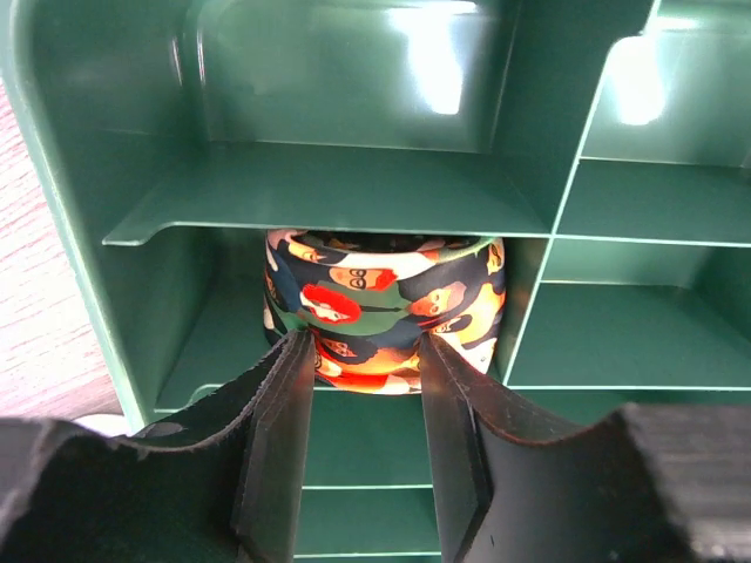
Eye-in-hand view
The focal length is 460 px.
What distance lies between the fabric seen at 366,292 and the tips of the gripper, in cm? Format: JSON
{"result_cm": 3.1}
